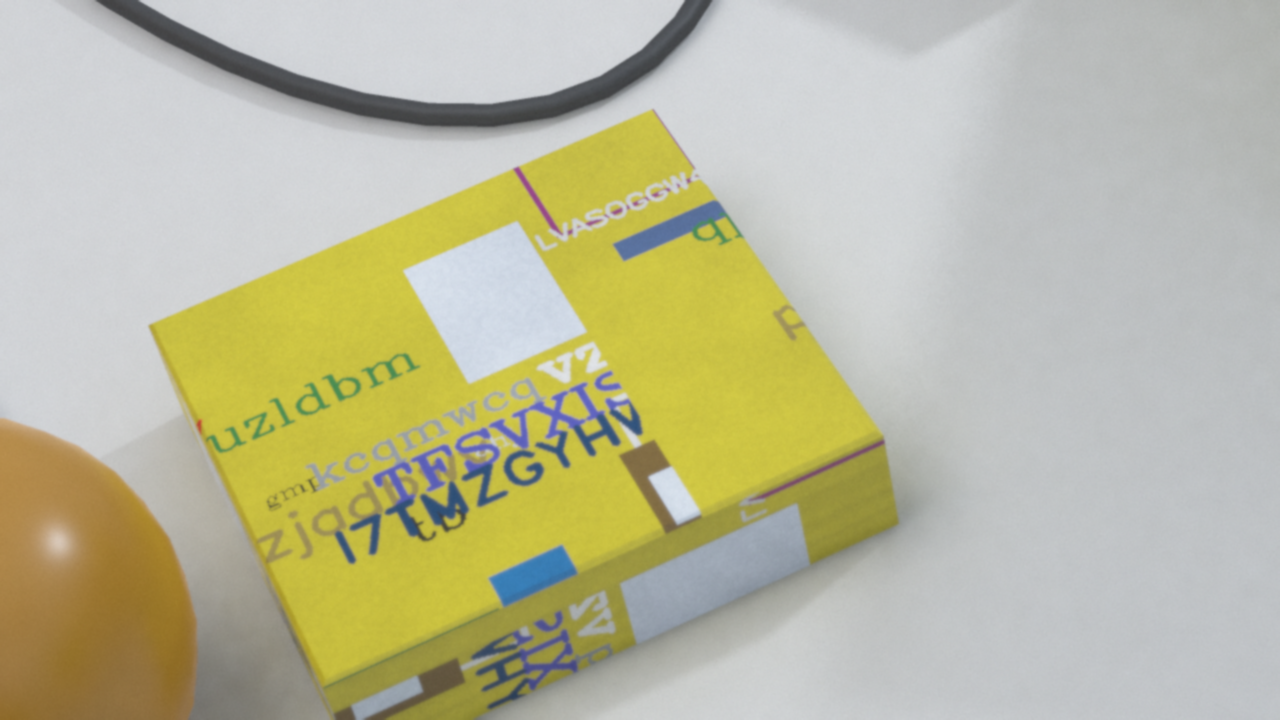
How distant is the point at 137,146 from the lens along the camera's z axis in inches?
23.17

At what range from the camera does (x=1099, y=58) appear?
56.1cm

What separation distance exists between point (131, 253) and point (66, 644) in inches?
5.47

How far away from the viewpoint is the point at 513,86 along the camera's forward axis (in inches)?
22.93

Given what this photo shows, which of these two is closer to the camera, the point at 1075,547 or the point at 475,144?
the point at 1075,547

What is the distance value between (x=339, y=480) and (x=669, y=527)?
53 mm

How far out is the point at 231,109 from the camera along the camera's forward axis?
591 mm

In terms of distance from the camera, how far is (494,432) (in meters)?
0.50

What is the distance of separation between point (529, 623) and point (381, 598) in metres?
0.02

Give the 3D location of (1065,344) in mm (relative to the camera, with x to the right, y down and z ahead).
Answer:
(67, -2, 518)

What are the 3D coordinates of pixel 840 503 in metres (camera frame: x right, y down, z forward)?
(0.030, 0.021, 0.489)

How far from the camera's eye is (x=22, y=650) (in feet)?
1.44

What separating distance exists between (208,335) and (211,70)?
93 millimetres

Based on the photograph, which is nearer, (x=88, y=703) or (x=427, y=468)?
(x=88, y=703)

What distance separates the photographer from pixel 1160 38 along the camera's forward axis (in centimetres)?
56.2

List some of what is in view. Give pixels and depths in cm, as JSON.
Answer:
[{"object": "box", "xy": [522, 430], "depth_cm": 49.5}]

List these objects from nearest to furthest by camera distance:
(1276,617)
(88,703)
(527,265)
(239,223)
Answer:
(88,703), (1276,617), (527,265), (239,223)

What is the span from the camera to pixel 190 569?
517 mm
